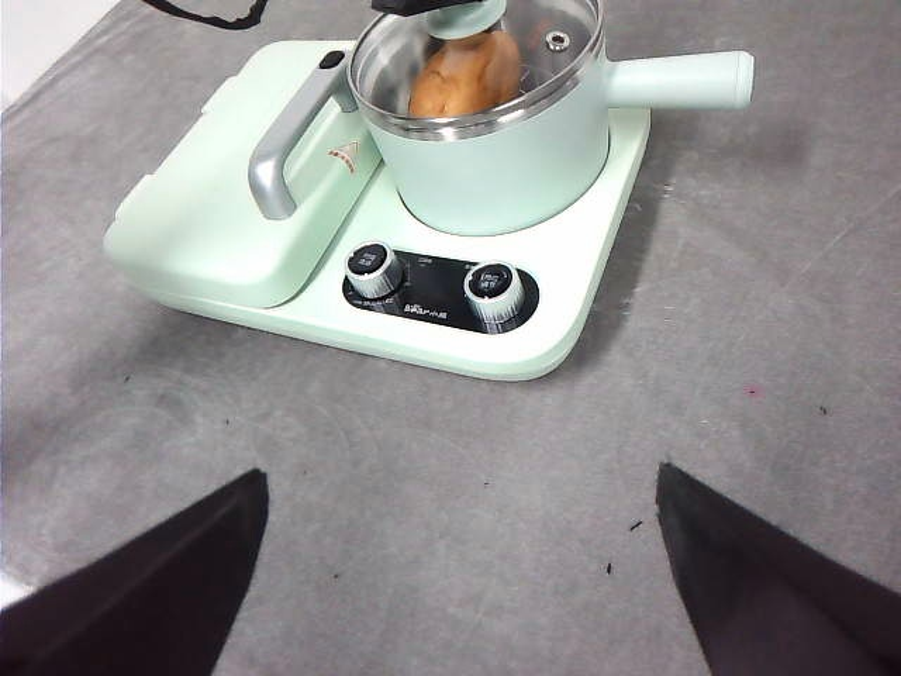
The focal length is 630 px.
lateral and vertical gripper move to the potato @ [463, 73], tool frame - right 0.1 cm, then up 8.0 cm
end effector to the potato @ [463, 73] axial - 30.3 cm
